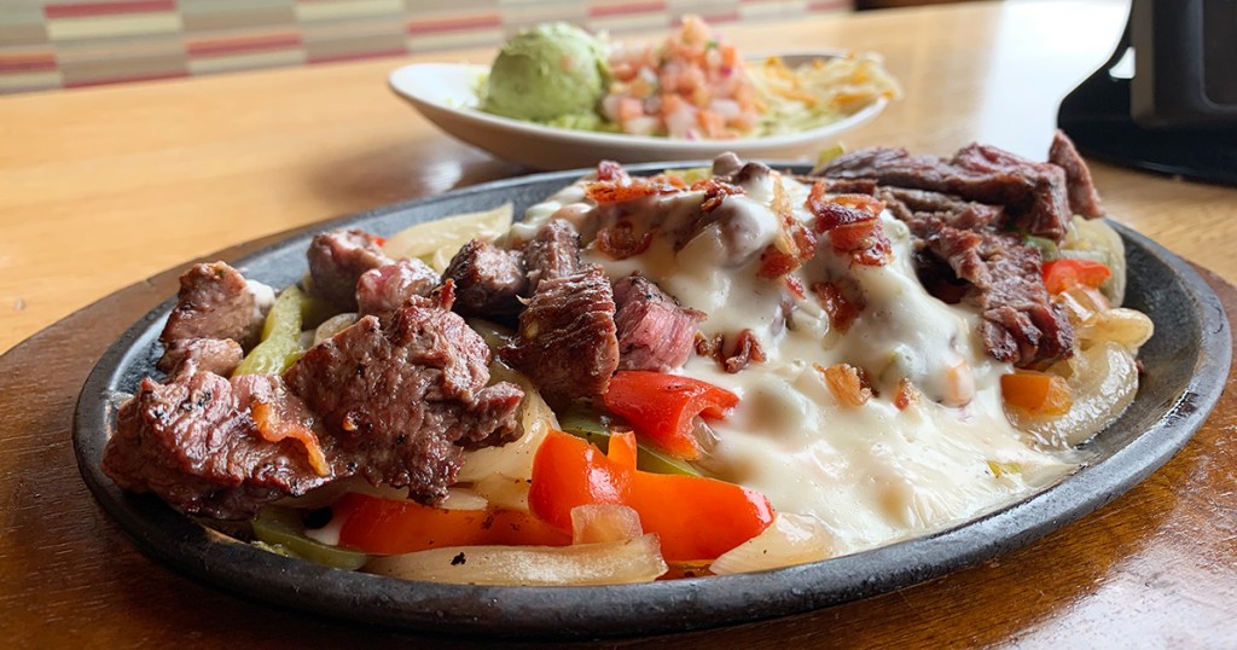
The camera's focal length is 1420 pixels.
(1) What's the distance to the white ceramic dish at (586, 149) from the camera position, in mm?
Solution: 482 millimeters.
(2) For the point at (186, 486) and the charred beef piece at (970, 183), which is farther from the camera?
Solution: The charred beef piece at (970, 183).
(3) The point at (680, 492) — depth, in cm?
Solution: 27.1 centimeters.
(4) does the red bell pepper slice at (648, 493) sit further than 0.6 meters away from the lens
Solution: No.
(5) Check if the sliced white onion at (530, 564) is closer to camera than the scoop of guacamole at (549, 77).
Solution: Yes.
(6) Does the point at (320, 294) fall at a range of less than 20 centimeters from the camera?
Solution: No.
